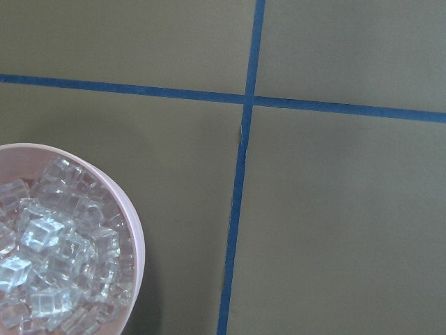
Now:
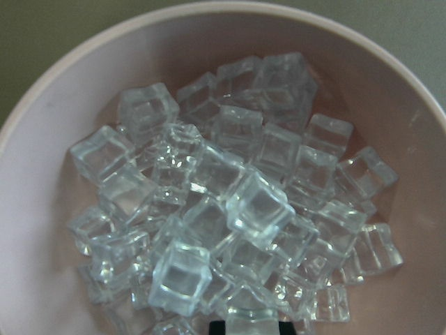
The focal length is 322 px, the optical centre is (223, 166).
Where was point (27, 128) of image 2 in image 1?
out of view
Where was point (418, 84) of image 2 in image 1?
[84, 163]
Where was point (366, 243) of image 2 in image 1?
[126, 250]
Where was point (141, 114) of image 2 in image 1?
[8, 196]
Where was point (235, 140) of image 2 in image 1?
[51, 202]
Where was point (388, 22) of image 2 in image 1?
[157, 123]
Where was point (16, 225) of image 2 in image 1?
out of view
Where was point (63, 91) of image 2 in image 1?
out of view
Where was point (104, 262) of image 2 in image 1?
out of view
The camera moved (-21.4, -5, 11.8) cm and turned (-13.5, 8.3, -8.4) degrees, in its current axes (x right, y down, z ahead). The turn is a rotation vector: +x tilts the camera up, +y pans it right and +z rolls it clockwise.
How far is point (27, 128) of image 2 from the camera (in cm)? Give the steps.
Same point in image 1: out of view, so can't triangulate
Depth by eye ≈ 12.1 cm
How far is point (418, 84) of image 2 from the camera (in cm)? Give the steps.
Same point in image 1: (84, 163)
Lens distortion: small
With the camera's turn undone = (84, 163) rotated by (13.5, -8.3, 8.4) degrees = (26, 55)
Parallax in x = 26 - 418 = -392 px
Pixels from centre = 26 - 223 = -197 px
Depth = (focal length * move right - pixels from centre * move ahead) / parallax = (322 * (-21.4) - (-197) * 11.8) / (-392) = (-6890.8 - (-2324.6)) / (-392) = -4566.2 / (-392) = 11.6 cm
